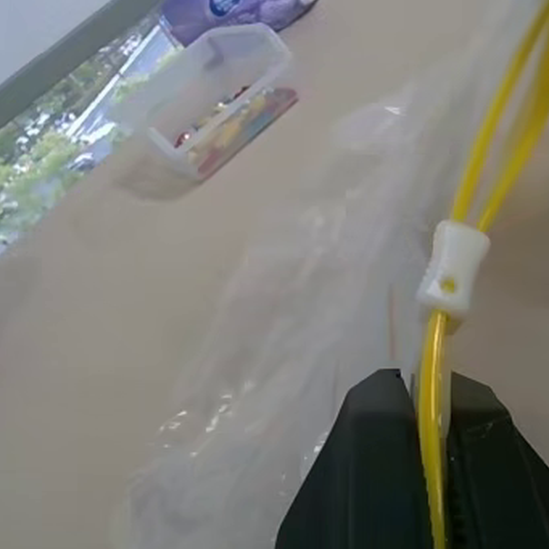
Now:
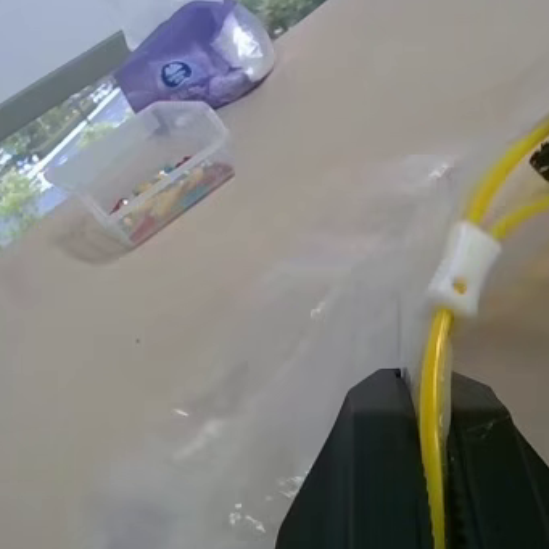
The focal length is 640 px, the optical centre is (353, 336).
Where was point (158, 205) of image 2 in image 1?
[222, 136]
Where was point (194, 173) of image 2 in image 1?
[255, 101]
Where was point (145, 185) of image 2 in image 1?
[205, 119]
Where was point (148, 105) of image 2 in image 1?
[202, 34]
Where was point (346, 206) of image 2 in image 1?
[429, 116]
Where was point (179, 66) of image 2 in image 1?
out of view
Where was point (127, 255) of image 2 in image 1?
[196, 189]
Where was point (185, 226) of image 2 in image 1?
[253, 155]
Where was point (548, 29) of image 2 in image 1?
out of view
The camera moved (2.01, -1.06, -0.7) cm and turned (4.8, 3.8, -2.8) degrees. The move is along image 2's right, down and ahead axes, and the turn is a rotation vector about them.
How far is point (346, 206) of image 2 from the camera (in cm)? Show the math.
Match in image 1: (429, 116)
Lens distortion: small
Without the rotation = (429, 116) rotated by (-4.8, -3.8, 2.8) degrees = (394, 178)
Parallax in x = 394 − 346 = 48 px
Pixels from centre = 394 − 353 = 41 px
Depth = (focal length × move right − pixels from centre × move ahead) ÷ parallax = (640 × 2.01 − 41 × (-0.7)) ÷ 48 = (1286.4 − (-28.7)) ÷ 48 = 1315.1 ÷ 48 = 27.4 cm
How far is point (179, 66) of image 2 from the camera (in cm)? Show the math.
Match in image 1: out of view, so can't triangulate
Estimated depth ≈ 41.1 cm
